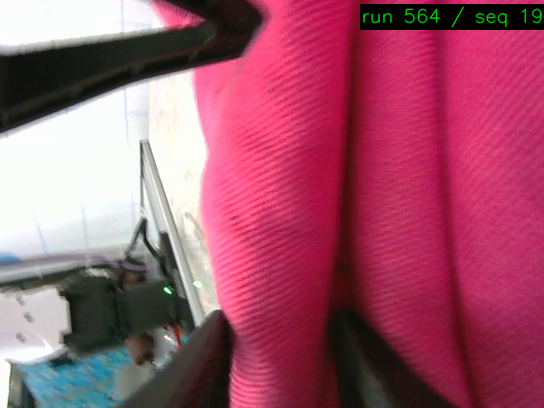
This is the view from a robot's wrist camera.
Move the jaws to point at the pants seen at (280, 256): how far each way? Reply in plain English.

1mm to the left and 30mm up to line up with the pants seen at (280, 256).

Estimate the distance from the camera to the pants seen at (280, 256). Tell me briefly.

It's roughly 74mm from the lens.

